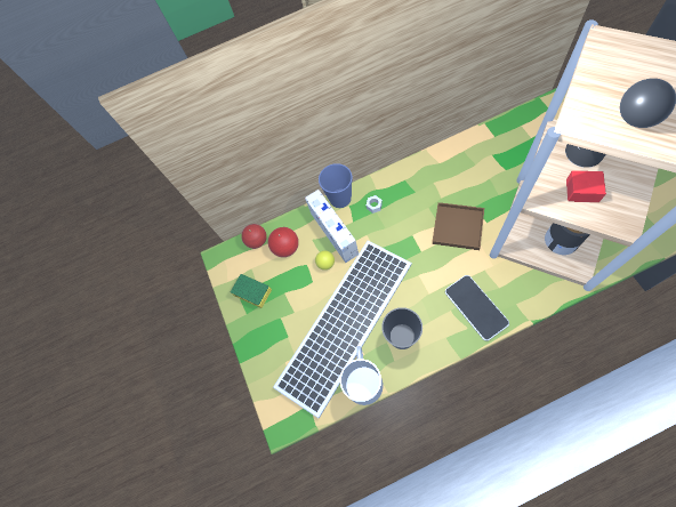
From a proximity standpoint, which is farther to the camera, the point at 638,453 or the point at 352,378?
the point at 638,453

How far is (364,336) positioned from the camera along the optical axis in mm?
1057

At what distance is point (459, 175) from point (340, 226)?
37.4cm

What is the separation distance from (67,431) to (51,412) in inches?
4.53

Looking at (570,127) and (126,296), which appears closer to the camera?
(570,127)

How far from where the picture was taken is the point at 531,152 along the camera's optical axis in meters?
1.052

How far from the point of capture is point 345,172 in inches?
45.88

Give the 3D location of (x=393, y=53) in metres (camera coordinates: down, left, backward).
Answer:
(-0.562, -0.156, -1.254)

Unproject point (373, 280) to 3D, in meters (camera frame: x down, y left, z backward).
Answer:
(0.067, -0.090, -1.105)

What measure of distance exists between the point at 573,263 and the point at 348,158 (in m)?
0.831

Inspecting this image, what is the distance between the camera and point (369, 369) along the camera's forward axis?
3.396 ft

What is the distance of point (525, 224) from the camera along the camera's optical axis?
1109 mm

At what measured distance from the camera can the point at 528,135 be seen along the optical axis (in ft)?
4.029

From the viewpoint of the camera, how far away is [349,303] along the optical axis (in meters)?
1.091

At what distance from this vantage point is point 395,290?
1098mm

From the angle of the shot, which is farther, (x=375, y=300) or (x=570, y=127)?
(x=375, y=300)

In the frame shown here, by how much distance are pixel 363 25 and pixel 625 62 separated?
0.645m
